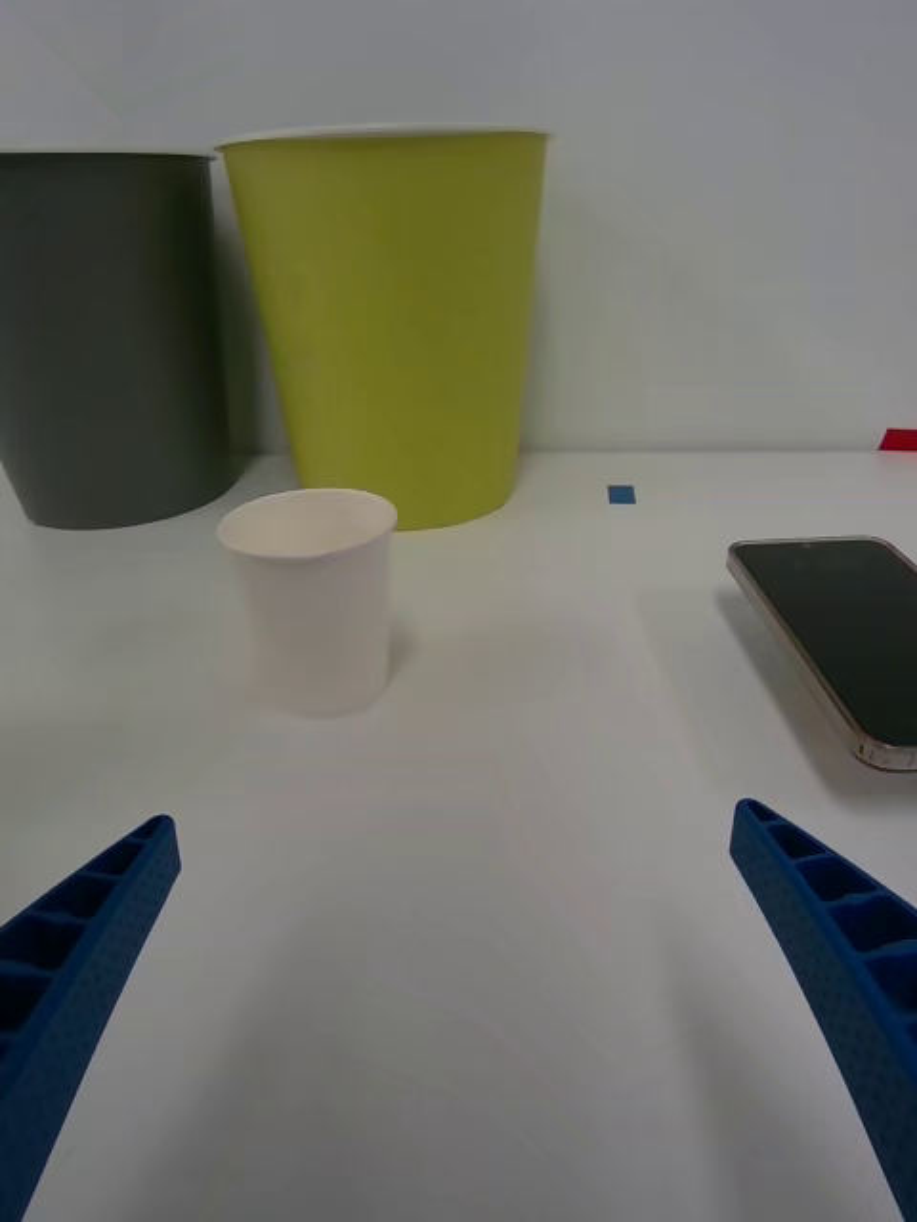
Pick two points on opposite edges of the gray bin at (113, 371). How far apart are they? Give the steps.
Physical size ≈ 22.9 cm
Edge pixels: (116, 153), (116, 526)
Size in pixels = 526 - 153 = 373 px
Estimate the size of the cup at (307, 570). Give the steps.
Physical size ≈ 9.9 cm
Edge pixels: (307, 489), (307, 715)
Size in pixels = 715 - 489 = 226 px
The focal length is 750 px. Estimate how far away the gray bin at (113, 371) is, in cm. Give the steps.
Depth = focal length × physical size / size in pixels = 750 × 22.9 / 373 = 46.0 cm
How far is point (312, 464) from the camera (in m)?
0.505
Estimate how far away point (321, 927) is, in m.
0.231
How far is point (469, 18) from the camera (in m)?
0.488
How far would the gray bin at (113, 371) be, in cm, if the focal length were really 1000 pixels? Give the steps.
Depth = focal length × physical size / size in pixels = 1000 × 22.9 / 373 = 61.4 cm
